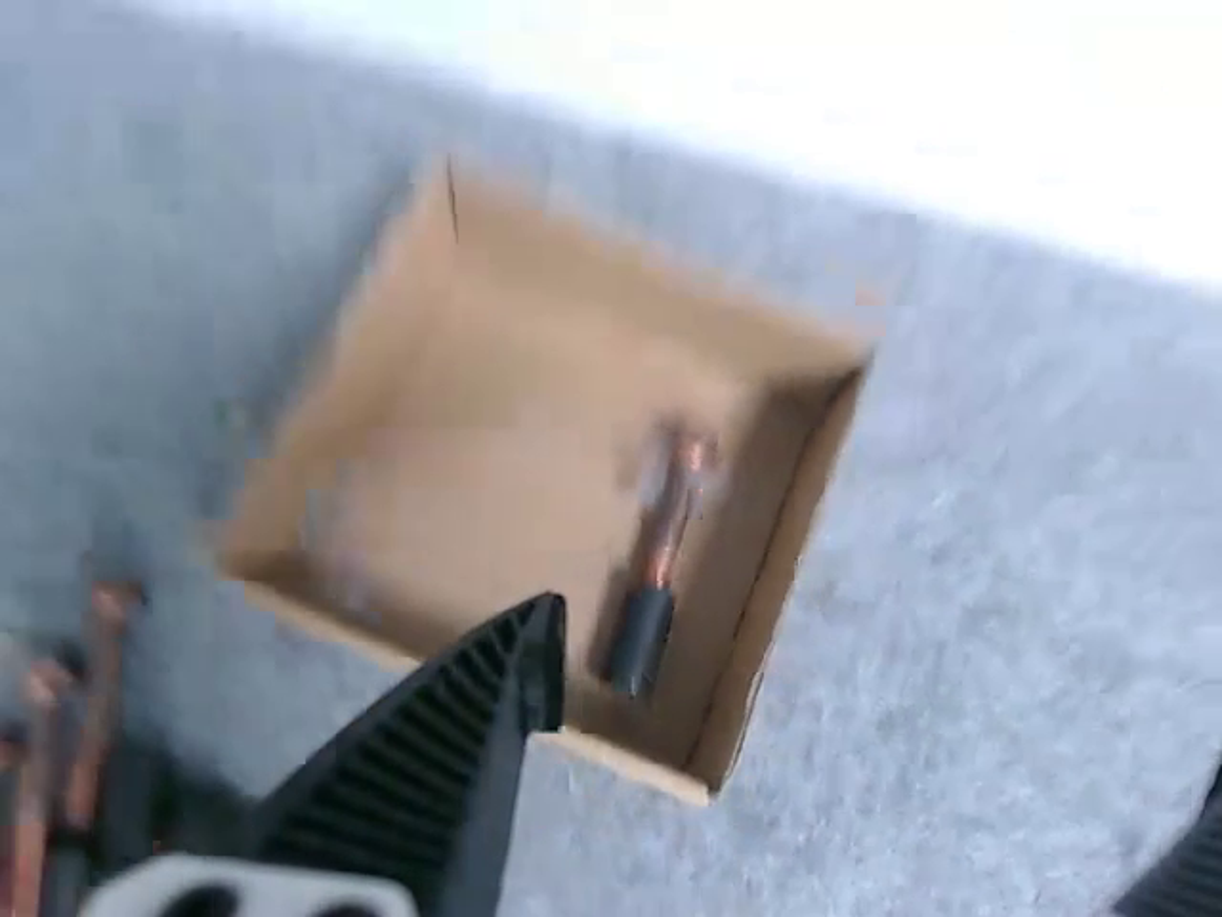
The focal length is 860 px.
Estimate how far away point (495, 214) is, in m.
0.287
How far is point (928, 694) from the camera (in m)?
0.302
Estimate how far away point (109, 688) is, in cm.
26.8
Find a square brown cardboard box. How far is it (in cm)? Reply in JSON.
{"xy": [506, 362], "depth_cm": 32.4}
